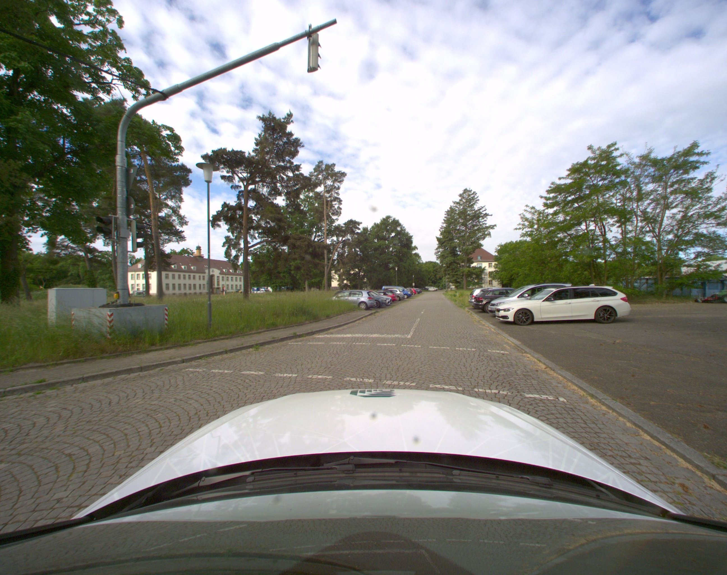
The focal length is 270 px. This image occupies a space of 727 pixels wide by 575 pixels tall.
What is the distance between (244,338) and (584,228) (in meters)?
22.5

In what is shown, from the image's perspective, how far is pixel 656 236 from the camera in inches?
731

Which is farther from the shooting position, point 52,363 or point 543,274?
point 543,274

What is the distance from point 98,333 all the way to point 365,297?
14.7 m

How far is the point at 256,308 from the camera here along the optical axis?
35.6ft

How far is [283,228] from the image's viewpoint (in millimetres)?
21198

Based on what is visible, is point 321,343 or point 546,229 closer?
point 321,343

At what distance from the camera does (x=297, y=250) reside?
2002 centimetres

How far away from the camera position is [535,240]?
1820cm

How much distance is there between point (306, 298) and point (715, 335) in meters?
14.0

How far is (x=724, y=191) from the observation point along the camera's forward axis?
636 inches

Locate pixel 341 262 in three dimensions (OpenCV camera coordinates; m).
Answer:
(-7.09, -6.01, 71.81)

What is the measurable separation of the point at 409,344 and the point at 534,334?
441 cm

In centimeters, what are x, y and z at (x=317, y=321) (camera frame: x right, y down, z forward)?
(-239, 162, 1263)

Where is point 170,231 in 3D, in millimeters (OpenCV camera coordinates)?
(-35274, -9477, 48357)

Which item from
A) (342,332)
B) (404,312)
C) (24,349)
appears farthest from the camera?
(404,312)

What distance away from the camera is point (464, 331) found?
9.66 meters

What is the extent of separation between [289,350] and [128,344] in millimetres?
3927

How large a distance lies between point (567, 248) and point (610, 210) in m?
3.07

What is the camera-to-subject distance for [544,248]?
19.1 meters

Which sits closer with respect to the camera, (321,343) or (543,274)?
(321,343)

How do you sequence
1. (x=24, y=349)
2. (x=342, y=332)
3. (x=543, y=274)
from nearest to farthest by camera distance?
1. (x=24, y=349)
2. (x=342, y=332)
3. (x=543, y=274)

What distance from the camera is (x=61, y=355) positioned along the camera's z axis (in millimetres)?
5918
